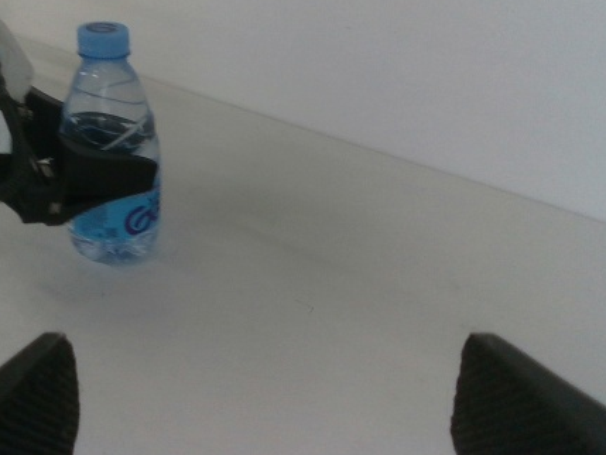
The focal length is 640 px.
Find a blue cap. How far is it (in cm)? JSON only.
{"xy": [102, 36], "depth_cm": 38.3}
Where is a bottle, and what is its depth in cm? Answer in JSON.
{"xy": [109, 117], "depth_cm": 39.5}
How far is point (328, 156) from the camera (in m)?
0.60
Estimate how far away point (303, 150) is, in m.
0.61
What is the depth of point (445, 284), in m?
0.46
